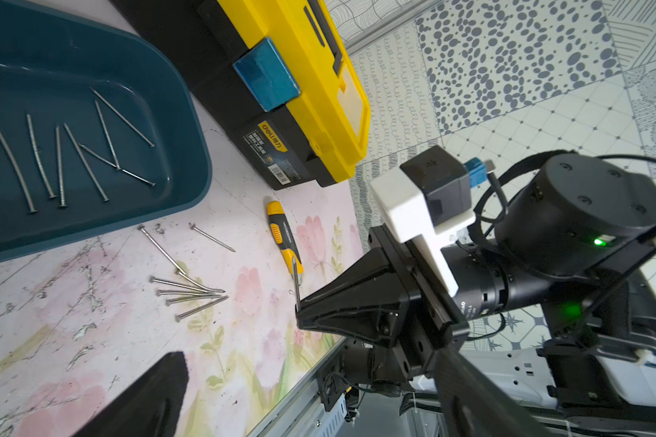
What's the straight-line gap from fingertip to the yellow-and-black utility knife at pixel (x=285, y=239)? 0.368 metres
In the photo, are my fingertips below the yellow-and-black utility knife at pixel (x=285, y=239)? yes
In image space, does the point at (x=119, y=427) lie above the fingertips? no
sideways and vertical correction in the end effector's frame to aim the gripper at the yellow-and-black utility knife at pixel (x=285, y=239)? 0.043 metres left, 0.154 metres down
